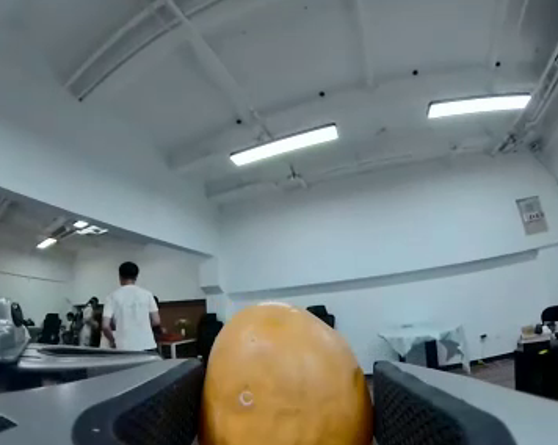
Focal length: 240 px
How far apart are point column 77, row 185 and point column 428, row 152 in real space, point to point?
4.87 m.
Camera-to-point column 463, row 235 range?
3.11 m.
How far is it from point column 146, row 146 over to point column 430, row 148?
4.35 m.
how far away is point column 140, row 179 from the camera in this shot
3.14 m.
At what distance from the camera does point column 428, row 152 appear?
3.42 m.
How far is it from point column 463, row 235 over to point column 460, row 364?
1.92 m.
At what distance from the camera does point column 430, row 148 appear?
3.32 m.
